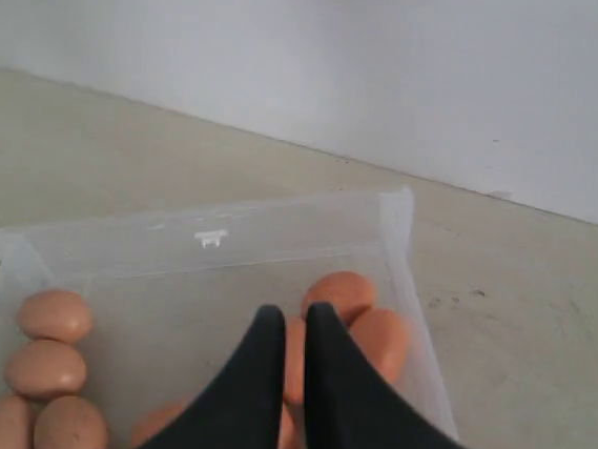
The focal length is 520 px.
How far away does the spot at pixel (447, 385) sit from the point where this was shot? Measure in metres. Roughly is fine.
0.37 metres.
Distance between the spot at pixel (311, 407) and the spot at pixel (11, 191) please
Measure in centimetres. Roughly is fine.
59 centimetres.
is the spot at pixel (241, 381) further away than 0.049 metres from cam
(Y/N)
Y.
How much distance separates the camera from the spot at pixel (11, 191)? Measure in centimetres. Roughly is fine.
58 centimetres.
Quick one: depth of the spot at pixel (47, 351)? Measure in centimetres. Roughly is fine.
37 centimetres.
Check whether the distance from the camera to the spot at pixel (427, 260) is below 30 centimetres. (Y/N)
N.
